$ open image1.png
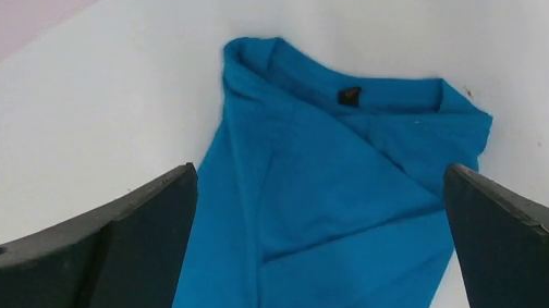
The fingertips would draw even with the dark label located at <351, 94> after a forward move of 6.1 inches.
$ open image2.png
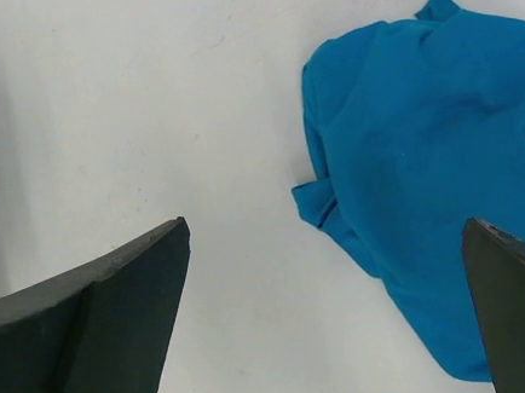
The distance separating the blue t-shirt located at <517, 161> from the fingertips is 5.6 inches.
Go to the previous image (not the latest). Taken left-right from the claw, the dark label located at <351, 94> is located 1.0 inches to the right.
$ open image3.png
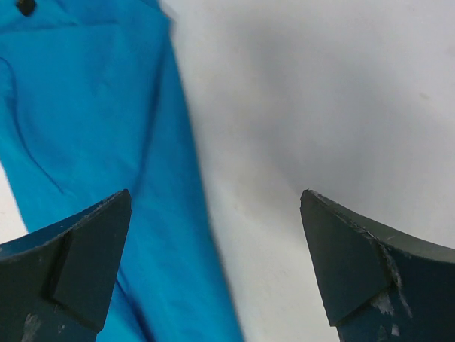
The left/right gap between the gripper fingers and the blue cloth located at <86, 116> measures 3.9 inches to the left.
